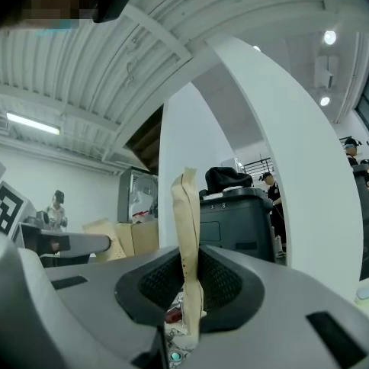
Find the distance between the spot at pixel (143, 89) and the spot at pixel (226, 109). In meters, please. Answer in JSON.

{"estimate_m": 4.08}

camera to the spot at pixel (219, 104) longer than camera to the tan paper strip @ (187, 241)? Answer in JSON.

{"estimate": true}

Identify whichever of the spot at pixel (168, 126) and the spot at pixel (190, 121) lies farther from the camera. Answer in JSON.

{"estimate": "spot at pixel (190, 121)"}

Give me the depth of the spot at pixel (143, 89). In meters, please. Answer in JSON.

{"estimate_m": 1.27}

